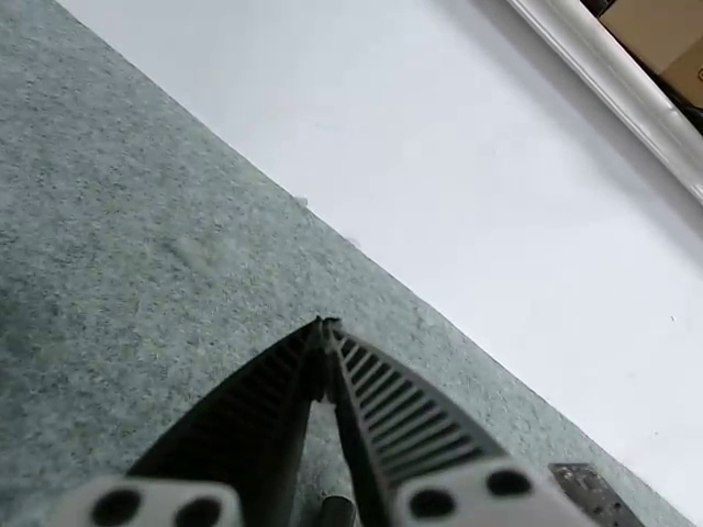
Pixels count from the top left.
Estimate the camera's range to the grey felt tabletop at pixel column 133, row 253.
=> 28.2cm, roughly.
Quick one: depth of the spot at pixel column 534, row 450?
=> It's 44.4cm away.
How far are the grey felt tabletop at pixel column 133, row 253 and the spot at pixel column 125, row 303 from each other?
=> Close to 3.9cm.
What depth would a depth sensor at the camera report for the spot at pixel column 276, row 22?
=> About 40.5cm from the camera.
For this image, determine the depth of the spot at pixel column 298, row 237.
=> About 41.6cm from the camera.
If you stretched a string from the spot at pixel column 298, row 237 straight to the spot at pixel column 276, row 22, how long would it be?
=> I'd say 17.5cm.
